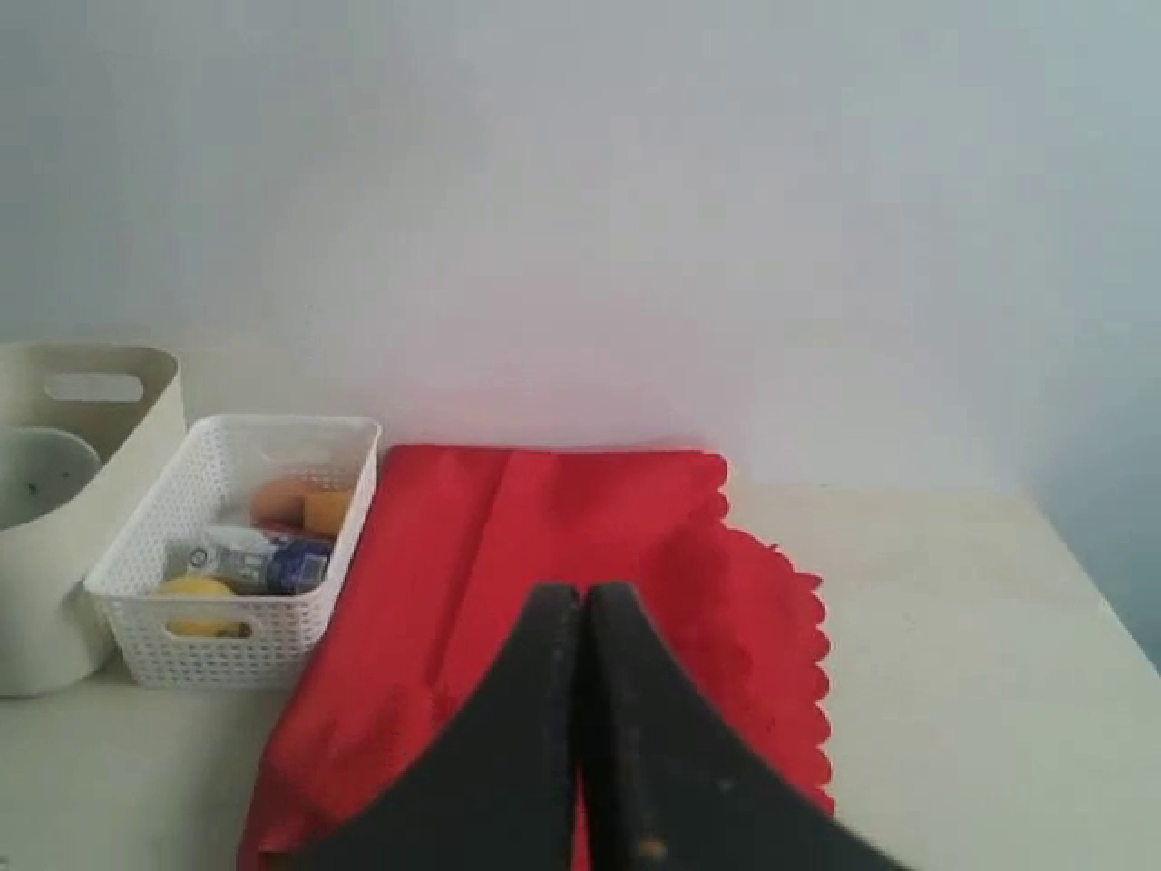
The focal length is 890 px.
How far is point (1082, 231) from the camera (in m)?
0.69
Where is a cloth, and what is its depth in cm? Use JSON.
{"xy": [468, 525], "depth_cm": 71.7}
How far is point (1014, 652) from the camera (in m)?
0.65
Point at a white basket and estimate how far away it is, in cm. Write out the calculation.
Position in the image: (227, 454)
Opposite edges: (177, 686), (272, 415)
Apparent size = √((272 - 177)² + (686 - 415)²) = 287 px
Actual size ≈ 22.4 cm
Distance from the camera = focal length · actual size / apparent size = 890 · 22.4 / 287 = 69.5 cm
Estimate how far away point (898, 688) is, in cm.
61.7
